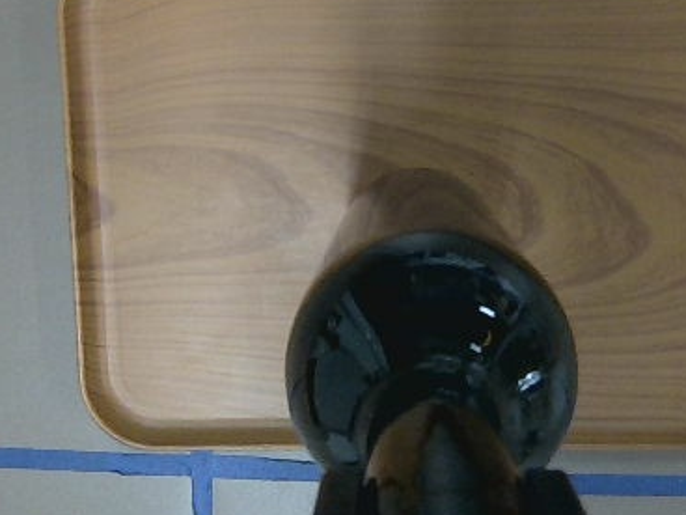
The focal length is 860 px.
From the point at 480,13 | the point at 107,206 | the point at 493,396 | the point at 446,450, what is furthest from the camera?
the point at 107,206

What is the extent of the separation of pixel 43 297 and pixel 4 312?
0.020 m

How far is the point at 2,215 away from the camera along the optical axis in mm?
394

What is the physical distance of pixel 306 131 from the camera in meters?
0.376

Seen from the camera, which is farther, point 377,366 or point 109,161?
point 109,161

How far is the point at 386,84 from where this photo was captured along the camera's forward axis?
0.370 metres

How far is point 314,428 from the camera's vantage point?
0.210 meters

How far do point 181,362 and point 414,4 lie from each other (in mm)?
191

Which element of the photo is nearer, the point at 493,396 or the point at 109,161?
the point at 493,396

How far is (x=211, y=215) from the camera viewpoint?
1.264 feet

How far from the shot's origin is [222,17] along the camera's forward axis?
14.53 inches

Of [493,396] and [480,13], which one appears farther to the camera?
[480,13]

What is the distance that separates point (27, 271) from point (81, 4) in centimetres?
12.2

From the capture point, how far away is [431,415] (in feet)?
0.545

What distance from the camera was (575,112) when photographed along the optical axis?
365 millimetres

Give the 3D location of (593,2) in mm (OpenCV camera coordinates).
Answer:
(106, -108, 357)

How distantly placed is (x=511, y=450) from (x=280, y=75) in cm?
23.0

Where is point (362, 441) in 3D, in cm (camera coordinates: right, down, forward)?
(0.4, 3.9, 18.7)

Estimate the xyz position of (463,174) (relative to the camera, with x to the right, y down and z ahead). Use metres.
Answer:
(0.052, -0.036, 0.372)

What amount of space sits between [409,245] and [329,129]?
175mm

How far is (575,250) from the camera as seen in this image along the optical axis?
37.6cm

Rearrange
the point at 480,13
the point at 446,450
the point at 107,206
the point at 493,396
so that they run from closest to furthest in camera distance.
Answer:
the point at 446,450, the point at 493,396, the point at 480,13, the point at 107,206
